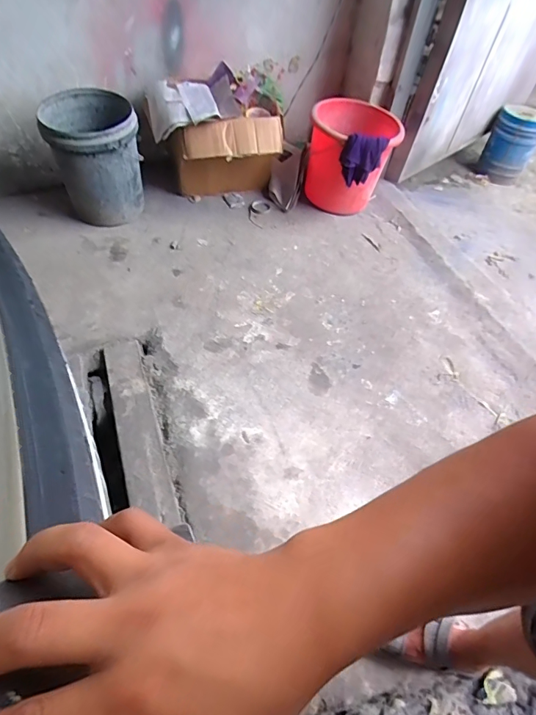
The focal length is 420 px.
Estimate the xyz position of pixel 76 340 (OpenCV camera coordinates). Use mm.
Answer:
(-609, -55, 1347)

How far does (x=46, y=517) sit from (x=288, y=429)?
32.83 inches

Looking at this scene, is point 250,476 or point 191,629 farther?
point 250,476

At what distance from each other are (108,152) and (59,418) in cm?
128.4

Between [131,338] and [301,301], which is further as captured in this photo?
[301,301]

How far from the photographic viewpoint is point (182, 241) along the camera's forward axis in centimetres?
164.2

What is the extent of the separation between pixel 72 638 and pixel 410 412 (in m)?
1.181

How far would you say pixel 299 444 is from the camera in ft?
3.719

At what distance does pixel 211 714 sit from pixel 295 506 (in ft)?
3.017

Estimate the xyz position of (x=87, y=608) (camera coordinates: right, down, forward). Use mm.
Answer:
(-71, 99, 166)

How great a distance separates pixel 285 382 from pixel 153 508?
0.497m

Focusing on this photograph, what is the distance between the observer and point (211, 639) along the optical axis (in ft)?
0.538

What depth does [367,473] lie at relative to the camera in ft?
3.669

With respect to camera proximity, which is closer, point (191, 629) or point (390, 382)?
point (191, 629)

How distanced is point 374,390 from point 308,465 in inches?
12.68

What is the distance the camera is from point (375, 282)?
5.157 feet

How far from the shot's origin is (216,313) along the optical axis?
1.429 metres

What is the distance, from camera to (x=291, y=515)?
1.021m

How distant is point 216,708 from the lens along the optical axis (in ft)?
0.501

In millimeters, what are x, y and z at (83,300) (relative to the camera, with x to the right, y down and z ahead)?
(-621, -191, 1423)

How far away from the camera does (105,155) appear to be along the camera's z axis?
4.684 ft

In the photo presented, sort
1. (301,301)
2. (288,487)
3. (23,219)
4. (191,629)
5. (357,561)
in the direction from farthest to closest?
1. (23,219)
2. (301,301)
3. (288,487)
4. (357,561)
5. (191,629)

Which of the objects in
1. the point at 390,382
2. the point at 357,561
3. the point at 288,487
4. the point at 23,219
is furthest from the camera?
the point at 23,219
